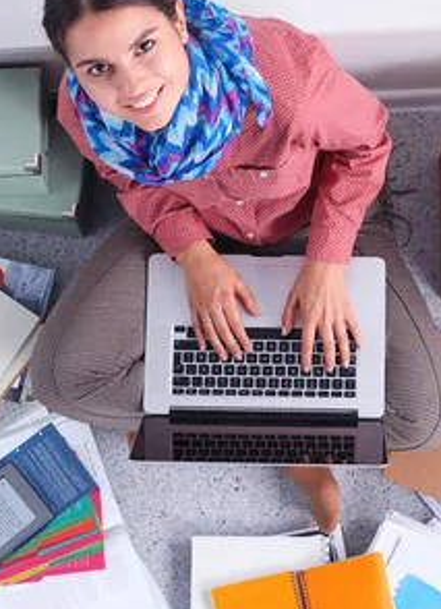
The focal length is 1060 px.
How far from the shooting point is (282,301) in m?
1.43

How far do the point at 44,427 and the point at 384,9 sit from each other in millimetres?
822

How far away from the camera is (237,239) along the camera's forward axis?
1.50 m

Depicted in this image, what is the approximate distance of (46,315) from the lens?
170 cm

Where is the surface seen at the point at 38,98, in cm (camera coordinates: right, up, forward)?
(-25, 28, 143)

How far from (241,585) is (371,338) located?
1.51ft

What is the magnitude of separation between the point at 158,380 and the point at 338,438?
25 cm

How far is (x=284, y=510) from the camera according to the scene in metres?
1.66

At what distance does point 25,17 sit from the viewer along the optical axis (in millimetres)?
1354

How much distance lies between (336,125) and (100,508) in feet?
2.47

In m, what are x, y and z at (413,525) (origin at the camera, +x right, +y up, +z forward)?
(0.29, -0.33, 1.61)

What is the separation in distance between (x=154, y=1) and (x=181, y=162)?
23 centimetres

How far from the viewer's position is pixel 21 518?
163 centimetres

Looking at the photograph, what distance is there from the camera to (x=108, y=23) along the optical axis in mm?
917

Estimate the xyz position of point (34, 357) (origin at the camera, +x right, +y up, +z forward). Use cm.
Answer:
(-27, -7, 153)

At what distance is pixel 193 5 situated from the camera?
1.07m

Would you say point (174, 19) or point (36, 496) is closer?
point (174, 19)

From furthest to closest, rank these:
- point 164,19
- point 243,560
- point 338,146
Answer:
point 243,560 → point 338,146 → point 164,19

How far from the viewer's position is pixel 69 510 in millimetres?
1653

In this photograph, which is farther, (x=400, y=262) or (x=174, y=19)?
(x=400, y=262)

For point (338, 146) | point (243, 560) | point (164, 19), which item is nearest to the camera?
point (164, 19)

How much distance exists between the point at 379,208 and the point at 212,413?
1.39 feet

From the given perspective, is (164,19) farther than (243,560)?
No
